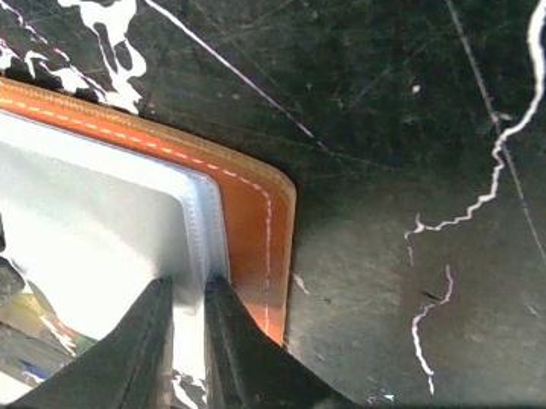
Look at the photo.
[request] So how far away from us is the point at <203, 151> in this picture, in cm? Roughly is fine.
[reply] 11
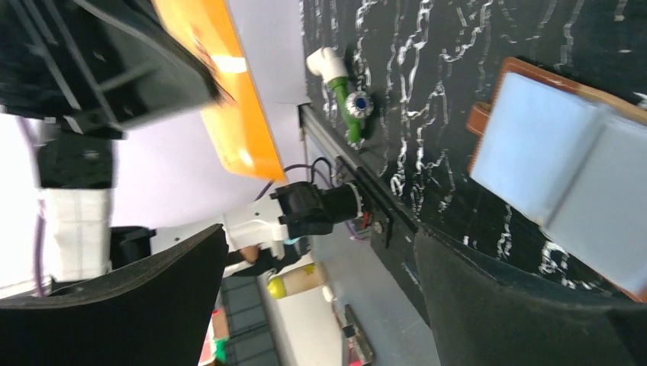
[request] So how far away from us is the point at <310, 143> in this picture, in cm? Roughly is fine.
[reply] 81
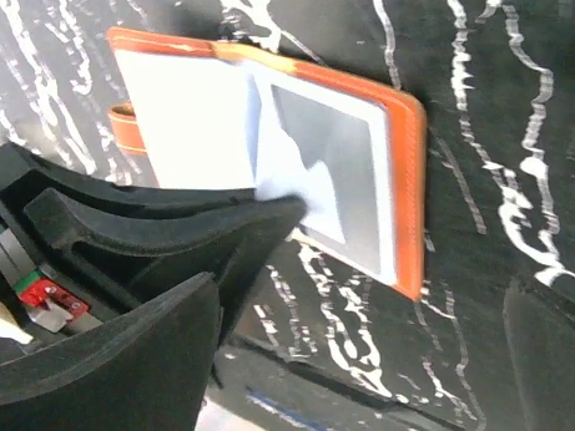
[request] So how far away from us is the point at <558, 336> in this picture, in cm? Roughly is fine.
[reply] 10
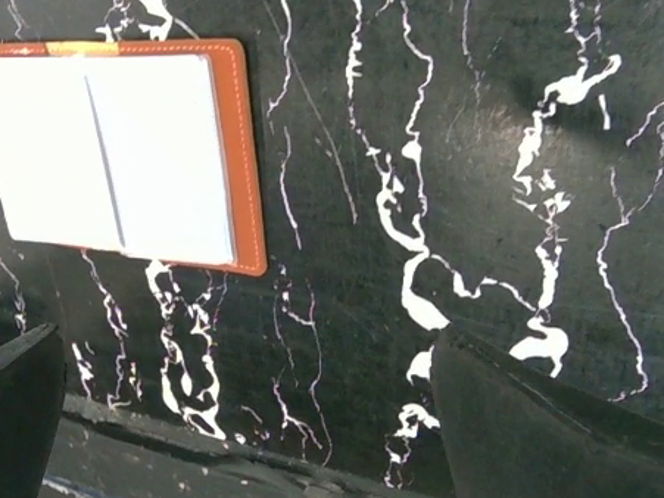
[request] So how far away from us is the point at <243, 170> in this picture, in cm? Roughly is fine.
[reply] 27
